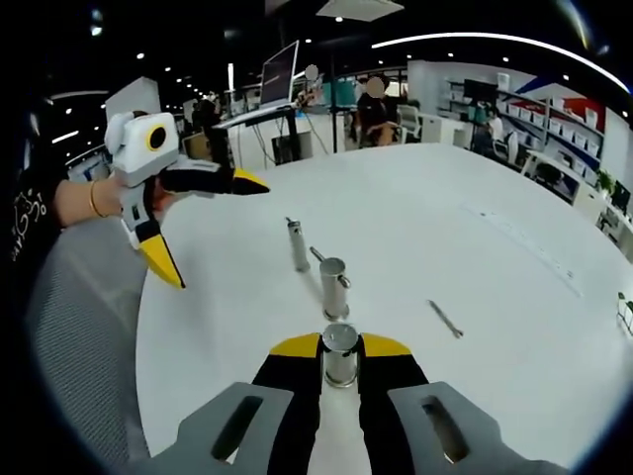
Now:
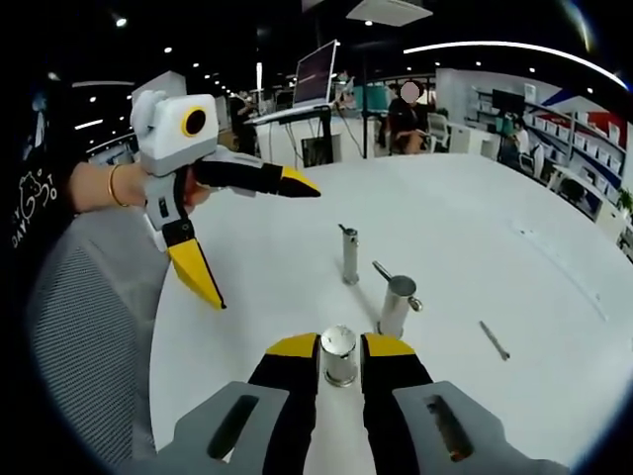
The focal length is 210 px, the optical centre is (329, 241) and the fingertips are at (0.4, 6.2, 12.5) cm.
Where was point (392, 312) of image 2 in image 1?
[334, 294]
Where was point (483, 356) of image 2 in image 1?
[433, 333]
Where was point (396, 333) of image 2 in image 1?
[341, 313]
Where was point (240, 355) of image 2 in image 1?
[211, 343]
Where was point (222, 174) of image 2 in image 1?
[183, 180]
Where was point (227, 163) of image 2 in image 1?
[187, 170]
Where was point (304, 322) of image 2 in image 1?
[263, 311]
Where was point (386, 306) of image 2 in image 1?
[324, 287]
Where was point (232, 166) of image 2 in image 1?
[192, 172]
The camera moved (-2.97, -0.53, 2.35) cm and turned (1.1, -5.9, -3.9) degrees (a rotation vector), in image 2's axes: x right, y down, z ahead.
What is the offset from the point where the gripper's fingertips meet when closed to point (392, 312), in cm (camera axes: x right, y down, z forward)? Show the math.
In image 1: (334, 294)
Lens distortion: too large to triangulate
Estimated depth: about 13.7 cm
Right of the camera: about 4.4 cm
Down from the camera: about 5.0 cm
Offset = (right, down, depth) - fingertips = (4.4, 5.0, 13.7) - (0.4, 6.2, 12.5) = (4.0, -1.2, 1.2) cm
Between the fingers? maybe
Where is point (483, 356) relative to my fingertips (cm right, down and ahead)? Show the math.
In image 1: (433, 333)
Lens distortion: too large to triangulate
Estimated depth: about 12.9 cm
Right of the camera: about 13.9 cm
Down from the camera: about 10.4 cm
Offset = (right, down, depth) - fingertips = (13.9, 10.4, 12.9) - (0.4, 6.2, 12.5) = (13.5, 4.2, 0.4) cm
Between the fingers? no
